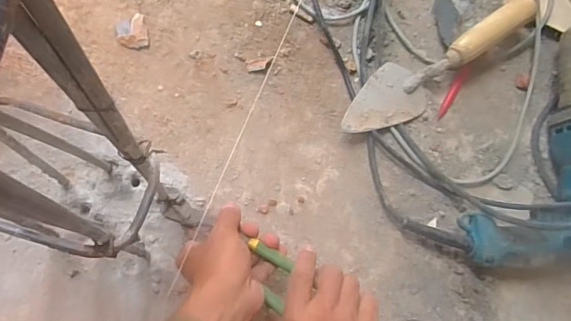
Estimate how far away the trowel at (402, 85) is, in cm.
56.5
